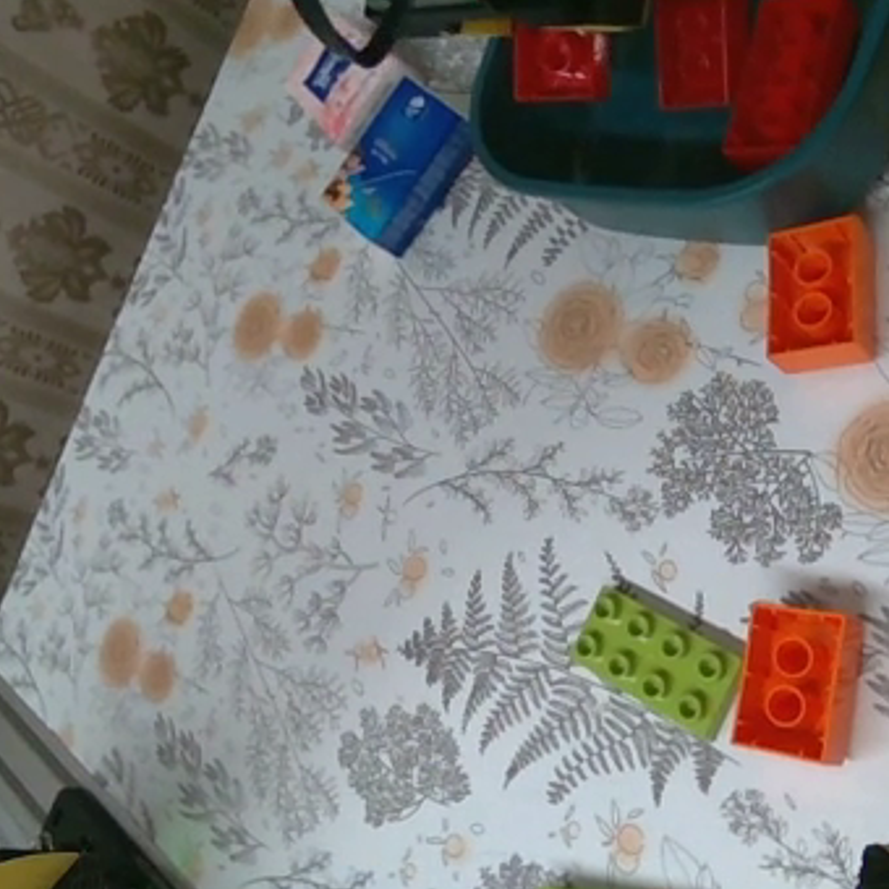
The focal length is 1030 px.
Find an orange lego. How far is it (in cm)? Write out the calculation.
Position in the image: (819, 294)
Edge pixels: (821, 220), (821, 369)
Size in pixels = 369 - 220 = 149 px
True size ≈ 5.2 cm
Distance = focal length · true size / size in pixels = 1030 · 5.2 / 149 = 35.9 cm
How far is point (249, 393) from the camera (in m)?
0.564
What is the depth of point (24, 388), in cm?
71.1
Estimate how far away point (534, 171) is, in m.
0.420
